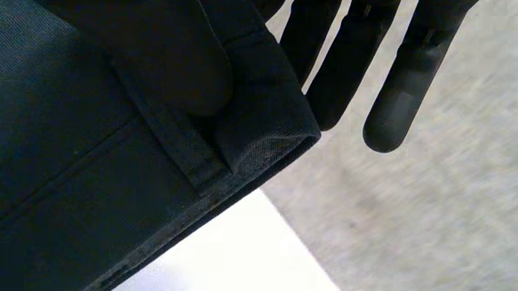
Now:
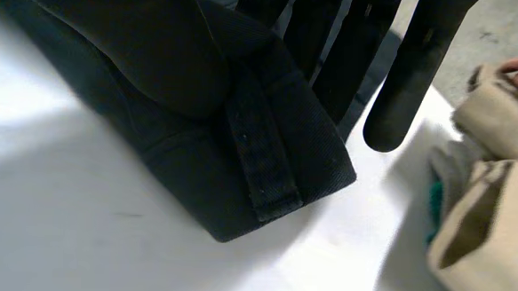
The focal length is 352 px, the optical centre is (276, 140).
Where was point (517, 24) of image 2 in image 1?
[374, 221]
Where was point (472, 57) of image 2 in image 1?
[343, 240]
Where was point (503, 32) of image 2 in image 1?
[365, 225]
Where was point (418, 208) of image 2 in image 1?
out of view
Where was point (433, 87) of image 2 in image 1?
[313, 260]
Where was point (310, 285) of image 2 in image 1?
out of view
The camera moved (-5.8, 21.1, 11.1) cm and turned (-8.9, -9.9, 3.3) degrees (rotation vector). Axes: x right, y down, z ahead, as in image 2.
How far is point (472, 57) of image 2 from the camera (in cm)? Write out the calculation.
Same point in image 1: (343, 240)
Lens distortion: small
Corrected for the turn = (343, 240) rotated by (8.9, 9.9, -3.3) degrees = (410, 181)
Shift in y = 181 − 57 = 124 px
Pixels from centre = 181 − 140 = 41 px
Depth = (focal length × move down − pixels from centre × move ahead) / shift = (352 × 21.1 − 41 × 11.1) / 124 = (7427.2 − 455.1) / 124 = 6972.1 / 124 = 56.2 cm
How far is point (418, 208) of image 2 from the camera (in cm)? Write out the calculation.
Same point in image 1: out of view, so can't triangulate
Depth by eye ≈ 24.1 cm
